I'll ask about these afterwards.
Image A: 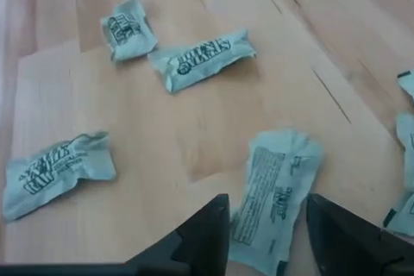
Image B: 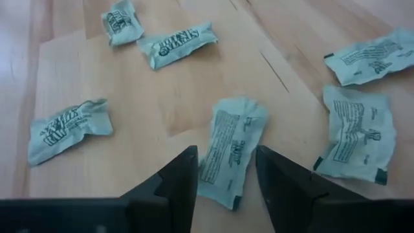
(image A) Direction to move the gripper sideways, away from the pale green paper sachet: right.
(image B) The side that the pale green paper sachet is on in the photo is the left.
